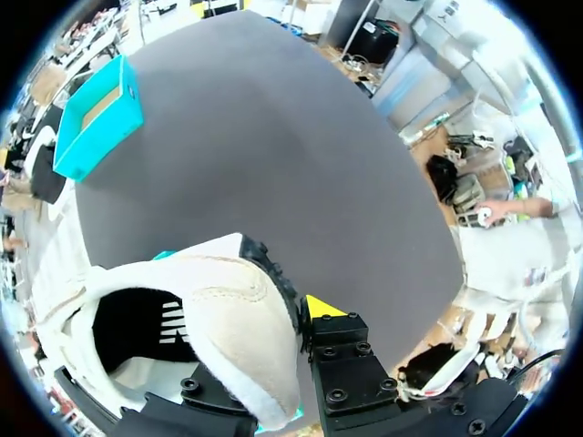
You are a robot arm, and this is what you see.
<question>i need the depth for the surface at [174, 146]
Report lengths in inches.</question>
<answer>About 15.2 in</answer>
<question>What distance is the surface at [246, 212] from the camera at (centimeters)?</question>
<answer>About 39.3 cm</answer>
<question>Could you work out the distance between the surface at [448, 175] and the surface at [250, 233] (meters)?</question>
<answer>About 1.814 m</answer>
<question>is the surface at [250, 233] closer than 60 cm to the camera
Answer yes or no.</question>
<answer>Yes</answer>
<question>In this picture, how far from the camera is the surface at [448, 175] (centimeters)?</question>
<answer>About 126.8 cm</answer>
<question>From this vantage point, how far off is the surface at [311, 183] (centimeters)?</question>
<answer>About 42.4 cm</answer>
